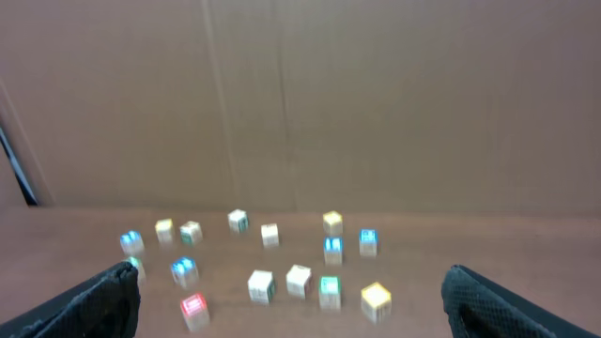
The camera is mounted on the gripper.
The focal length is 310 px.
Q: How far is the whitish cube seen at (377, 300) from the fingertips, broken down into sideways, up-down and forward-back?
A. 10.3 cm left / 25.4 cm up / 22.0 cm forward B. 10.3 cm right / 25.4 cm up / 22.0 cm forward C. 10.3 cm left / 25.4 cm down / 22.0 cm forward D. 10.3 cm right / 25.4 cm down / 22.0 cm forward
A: D.
